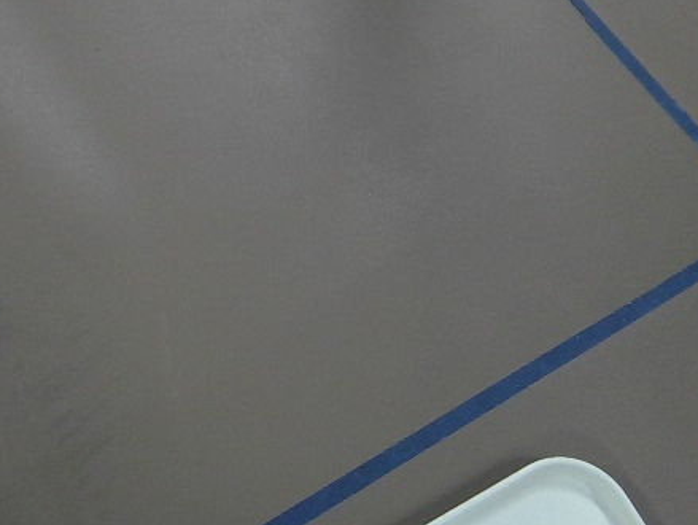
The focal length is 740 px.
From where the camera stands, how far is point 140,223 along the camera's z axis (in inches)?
15.40

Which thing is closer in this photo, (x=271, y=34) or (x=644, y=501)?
(x=644, y=501)

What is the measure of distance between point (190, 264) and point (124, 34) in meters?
0.15

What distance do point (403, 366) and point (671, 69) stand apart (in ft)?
0.85

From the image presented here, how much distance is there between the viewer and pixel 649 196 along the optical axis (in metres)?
0.43

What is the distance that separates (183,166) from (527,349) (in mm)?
209

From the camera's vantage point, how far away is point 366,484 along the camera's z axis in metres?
0.35

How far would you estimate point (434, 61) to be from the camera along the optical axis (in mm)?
454

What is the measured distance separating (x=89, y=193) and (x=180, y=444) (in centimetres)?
14.7

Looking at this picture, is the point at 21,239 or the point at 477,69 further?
the point at 477,69

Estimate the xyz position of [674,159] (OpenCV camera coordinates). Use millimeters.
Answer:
(188, -59, 443)

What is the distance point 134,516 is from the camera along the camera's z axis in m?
0.33

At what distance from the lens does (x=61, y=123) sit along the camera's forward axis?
1.348ft

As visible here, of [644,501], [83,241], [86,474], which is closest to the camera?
[86,474]

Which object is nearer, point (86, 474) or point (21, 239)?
point (86, 474)

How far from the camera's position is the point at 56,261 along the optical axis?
1.239ft

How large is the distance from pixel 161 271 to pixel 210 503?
121 millimetres

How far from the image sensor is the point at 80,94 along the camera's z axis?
420mm

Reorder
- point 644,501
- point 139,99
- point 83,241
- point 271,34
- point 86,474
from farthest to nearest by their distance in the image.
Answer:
point 271,34 > point 139,99 > point 83,241 > point 644,501 > point 86,474

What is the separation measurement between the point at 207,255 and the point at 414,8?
20.7cm

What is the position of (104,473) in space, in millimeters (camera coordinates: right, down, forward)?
(-115, 99, 337)

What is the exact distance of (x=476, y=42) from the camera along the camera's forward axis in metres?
0.46

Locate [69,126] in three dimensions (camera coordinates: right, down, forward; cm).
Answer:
(-15.7, -7.6, 41.1)
